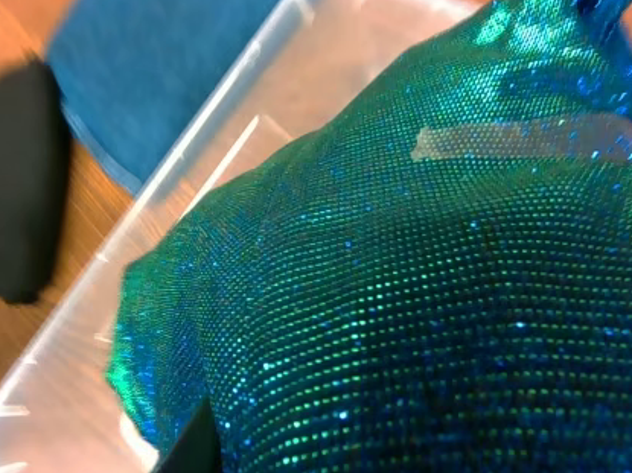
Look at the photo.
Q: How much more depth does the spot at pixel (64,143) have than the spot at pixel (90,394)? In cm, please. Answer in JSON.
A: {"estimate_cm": 12.9}
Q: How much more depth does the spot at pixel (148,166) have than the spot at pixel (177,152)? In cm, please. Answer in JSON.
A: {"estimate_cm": 11.8}
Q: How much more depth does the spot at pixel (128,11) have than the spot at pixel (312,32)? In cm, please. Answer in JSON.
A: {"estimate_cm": 12.8}
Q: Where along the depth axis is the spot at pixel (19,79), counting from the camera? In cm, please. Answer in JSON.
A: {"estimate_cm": 46.2}
